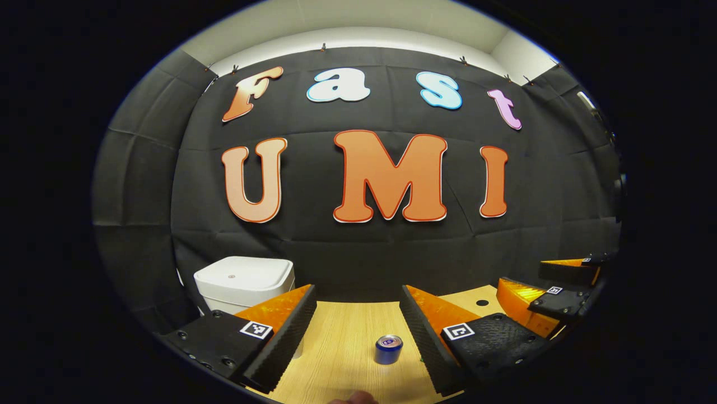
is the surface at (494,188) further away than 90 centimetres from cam Nope
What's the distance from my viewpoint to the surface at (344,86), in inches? Approximately 21.2 inches.
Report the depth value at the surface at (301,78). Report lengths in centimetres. It's about 55.8 centimetres away.
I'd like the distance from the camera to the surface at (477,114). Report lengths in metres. Somewhere near 0.492 metres.
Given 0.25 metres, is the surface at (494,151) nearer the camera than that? Nope
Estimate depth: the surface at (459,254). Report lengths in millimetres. Roughly 535 millimetres from the viewpoint.
